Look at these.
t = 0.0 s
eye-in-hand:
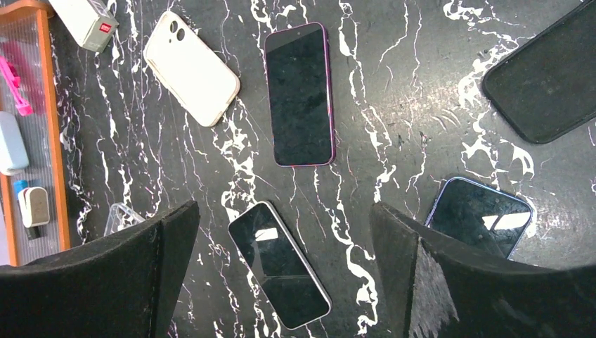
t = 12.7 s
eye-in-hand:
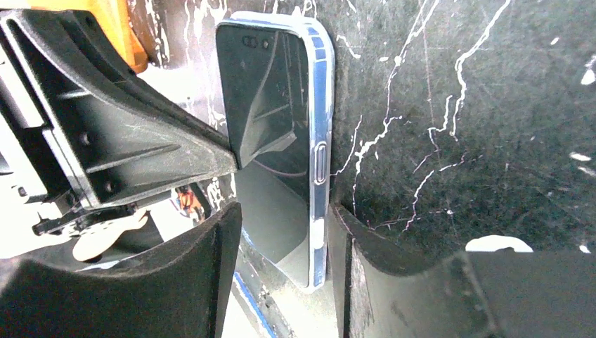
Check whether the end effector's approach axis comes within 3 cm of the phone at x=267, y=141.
Yes
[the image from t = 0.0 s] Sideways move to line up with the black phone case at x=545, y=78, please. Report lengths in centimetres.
20.7 cm to the right, more or less.
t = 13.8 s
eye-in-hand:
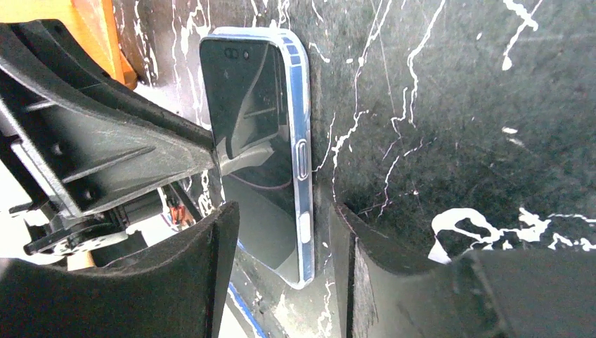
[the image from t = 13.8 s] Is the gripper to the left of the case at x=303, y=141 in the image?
Yes
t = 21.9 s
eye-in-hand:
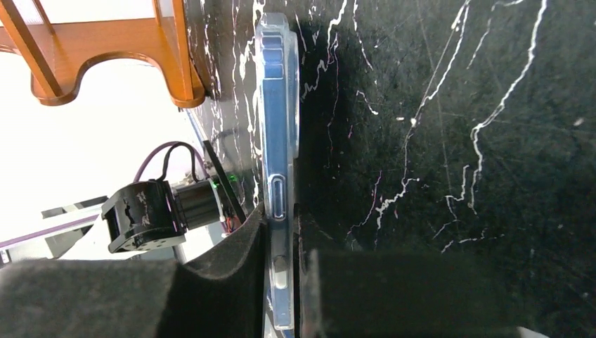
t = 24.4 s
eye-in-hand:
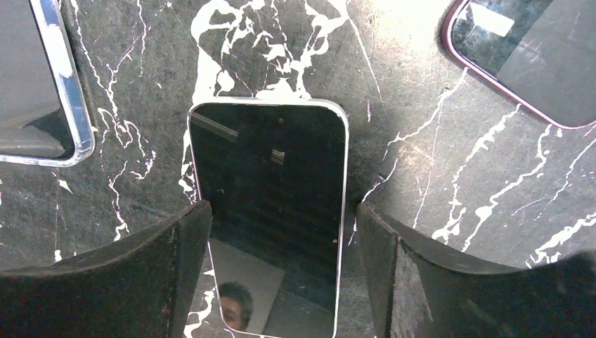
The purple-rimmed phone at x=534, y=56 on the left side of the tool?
No
